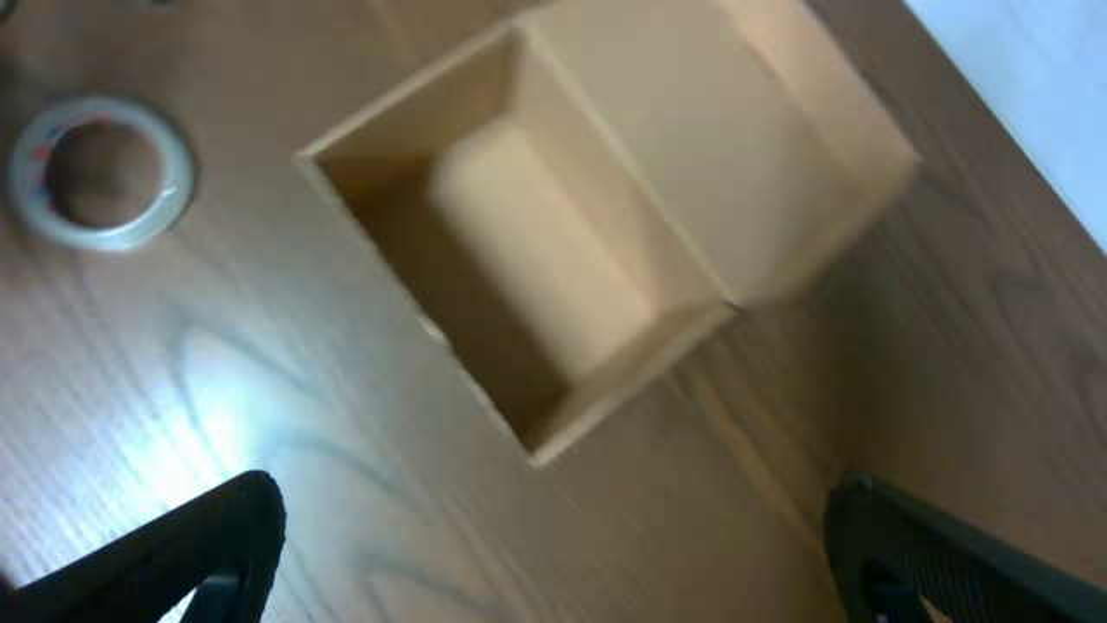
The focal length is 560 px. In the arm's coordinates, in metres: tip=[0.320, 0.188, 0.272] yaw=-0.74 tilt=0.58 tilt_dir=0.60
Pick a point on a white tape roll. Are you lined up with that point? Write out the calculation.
White tape roll: pixel (87, 111)
Where the gripper would land: (488, 418)
Error right in the image: about -0.263 m
Error up in the image: about 0.196 m
Image right, in the arm's axes = (cos(yaw), sin(yaw)) = (cos(-0.74), sin(-0.74)) = (0.738, -0.674)
Image up, in the arm's axes = (-sin(yaw), cos(yaw)) = (0.674, 0.738)
Move = error right * image right + error up * image up = -0.263 * (0.738, -0.674) + 0.196 * (0.674, 0.738) = (-0.062, 0.322) m
Goal = tip + move = (0.320, 0.188) + (-0.062, 0.322) = (0.258, 0.510) m
Length of the move = sqrt((-0.062)^2 + 0.322^2) = 0.328 m
Lined up (within 0.02 m)? 0.328 >= 0.02, so no
